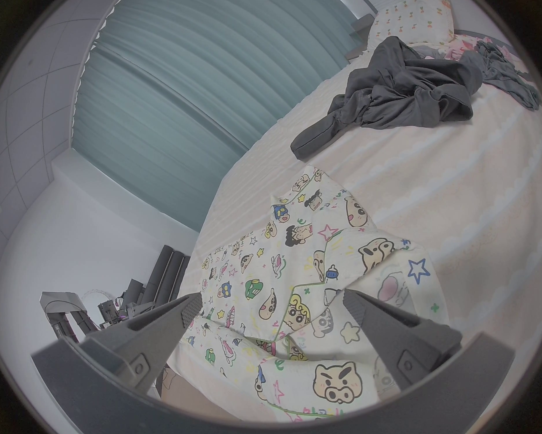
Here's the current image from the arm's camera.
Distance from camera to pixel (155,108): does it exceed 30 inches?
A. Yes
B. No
A.
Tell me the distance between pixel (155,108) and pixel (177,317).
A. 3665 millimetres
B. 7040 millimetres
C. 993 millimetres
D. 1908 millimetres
D.
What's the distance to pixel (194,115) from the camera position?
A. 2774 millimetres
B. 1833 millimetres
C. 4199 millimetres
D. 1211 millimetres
D.
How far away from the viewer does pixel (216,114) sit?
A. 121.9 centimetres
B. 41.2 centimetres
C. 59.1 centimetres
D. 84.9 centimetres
A.
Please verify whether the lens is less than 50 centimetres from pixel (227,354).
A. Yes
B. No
A.
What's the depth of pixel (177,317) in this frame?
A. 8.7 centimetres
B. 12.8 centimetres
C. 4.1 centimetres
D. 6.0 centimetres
D.
